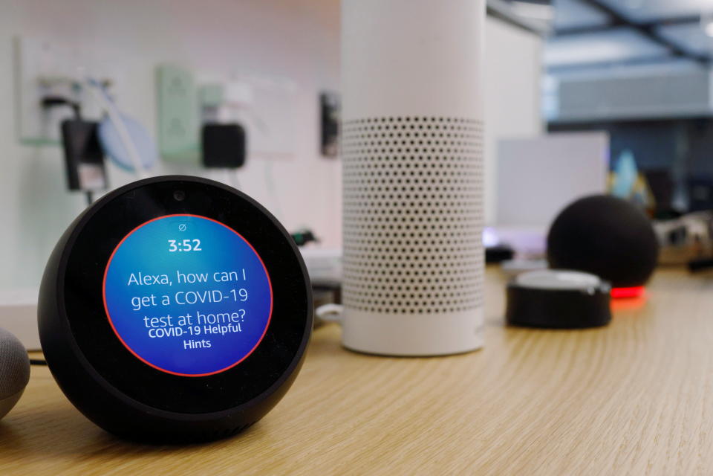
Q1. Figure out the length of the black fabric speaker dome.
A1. Approx. 3.9 inches.

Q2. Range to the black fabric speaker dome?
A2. Approx. 36.4 inches.

